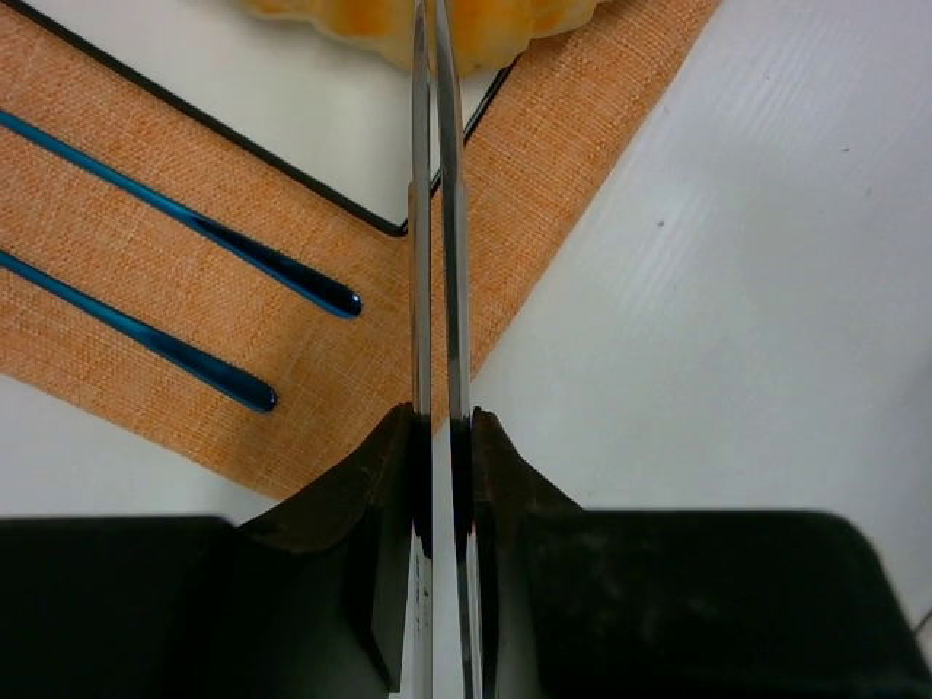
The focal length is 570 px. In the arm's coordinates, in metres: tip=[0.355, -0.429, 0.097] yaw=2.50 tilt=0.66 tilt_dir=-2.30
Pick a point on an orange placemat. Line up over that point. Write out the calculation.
Orange placemat: at (577, 95)
Where the gripper would land: (440, 357)
Error right in the image ~ 0.049 m
Error up in the image ~ 0.093 m
Image right, in the arm's axes = (cos(yaw), sin(yaw)) = (cos(2.50), sin(2.50)) = (-0.801, 0.598)
Image up, in the arm's axes = (-sin(yaw), cos(yaw)) = (-0.598, -0.801)
Move = error right * image right + error up * image up = 0.049 * (-0.801, 0.598) + 0.093 * (-0.598, -0.801) = (-0.095, -0.045) m
Goal = tip + move = (0.355, -0.429) + (-0.095, -0.045) = (0.260, -0.474) m
Length of the move = sqrt((-0.095)**2 + (-0.045)**2) = 0.105 m
Lined up before the move (within 0.02 m)? 0.105 >= 0.02, so no
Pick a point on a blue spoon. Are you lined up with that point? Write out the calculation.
Blue spoon: at (335, 297)
Where the gripper would land: (440, 357)
Error right in the image ~ -0.038 m
Error up in the image ~ 0.024 m
Image right, in the arm's axes = (cos(yaw), sin(yaw)) = (cos(2.50), sin(2.50)) = (-0.801, 0.598)
Image up, in the arm's axes = (-sin(yaw), cos(yaw)) = (-0.598, -0.801)
Move = error right * image right + error up * image up = -0.038 * (-0.801, 0.598) + 0.024 * (-0.598, -0.801) = (0.016, -0.042) m
Goal = tip + move = (0.355, -0.429) + (0.016, -0.042) = (0.371, -0.471) m
Length of the move = sqrt(0.016**2 + (-0.042)**2) = 0.045 m
Lined up (within 0.02 m)? 0.045 >= 0.02, so no
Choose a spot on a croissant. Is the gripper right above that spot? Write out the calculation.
Croissant: at (492, 29)
Where the gripper would land: (440, 357)
Error right in the image ~ 0.017 m
Error up in the image ~ 0.105 m
Image right, in the arm's axes = (cos(yaw), sin(yaw)) = (cos(2.50), sin(2.50)) = (-0.801, 0.598)
Image up, in the arm's axes = (-sin(yaw), cos(yaw)) = (-0.598, -0.801)
Move = error right * image right + error up * image up = 0.017 * (-0.801, 0.598) + 0.105 * (-0.598, -0.801) = (-0.076, -0.074) m
Goal = tip + move = (0.355, -0.429) + (-0.076, -0.074) = (0.279, -0.503) m
Length of the move = sqrt((-0.076)**2 + (-0.074)**2) = 0.106 m
Lined up (within 0.02 m)? 0.106 >= 0.02, so no
